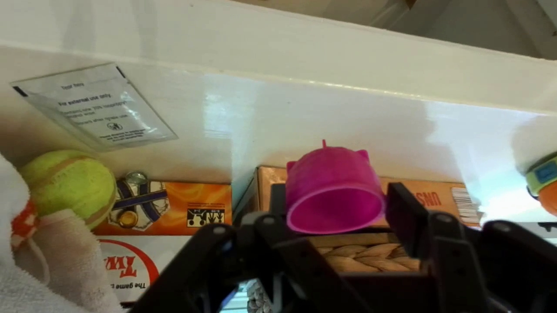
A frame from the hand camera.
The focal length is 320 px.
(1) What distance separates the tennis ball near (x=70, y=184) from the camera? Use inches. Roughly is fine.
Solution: 8
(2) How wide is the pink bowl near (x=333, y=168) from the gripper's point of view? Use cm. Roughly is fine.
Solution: 5
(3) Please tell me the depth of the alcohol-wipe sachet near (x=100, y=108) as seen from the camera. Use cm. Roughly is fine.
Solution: 20
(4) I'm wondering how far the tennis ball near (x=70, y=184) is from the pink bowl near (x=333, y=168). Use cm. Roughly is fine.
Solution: 18
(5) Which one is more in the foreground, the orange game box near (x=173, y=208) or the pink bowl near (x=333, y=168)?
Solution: pink bowl
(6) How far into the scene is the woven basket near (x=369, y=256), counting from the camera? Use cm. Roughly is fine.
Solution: 28
